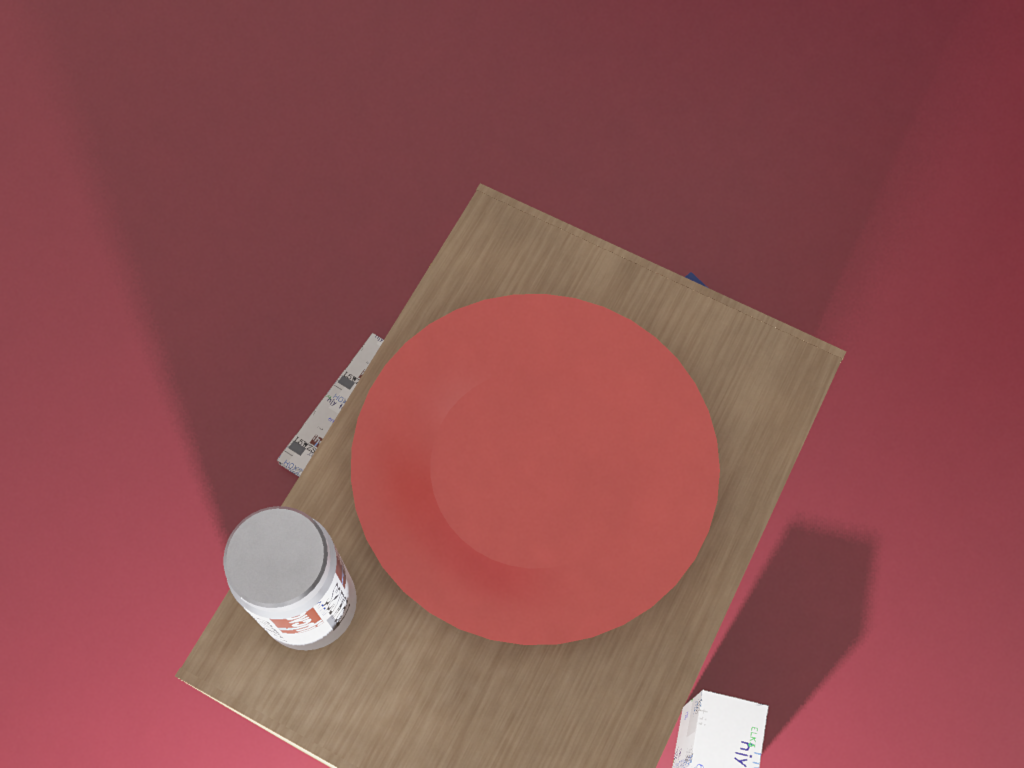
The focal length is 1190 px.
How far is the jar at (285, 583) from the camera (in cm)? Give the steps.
Actual size ≈ 6.2 cm
Edges: (252, 615), (331, 539)
Apparent size = √((331 − 252)² + (615 − 539)²) = 110 px
Distance = focal length × actual size ÷ apparent size = 1190 × 6.2 ÷ 110 = 67.1 cm
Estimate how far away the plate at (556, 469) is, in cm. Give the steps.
Actual size ≈ 24.5 cm
Edges: (351, 469), (719, 469)
Apparent size = 719 − 351 = 368 px
Distance = focal length × actual size ÷ apparent size = 1190 × 24.5 ÷ 368 = 79.2 cm
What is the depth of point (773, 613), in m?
1.293
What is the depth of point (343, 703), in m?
0.752
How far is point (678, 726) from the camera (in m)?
1.248
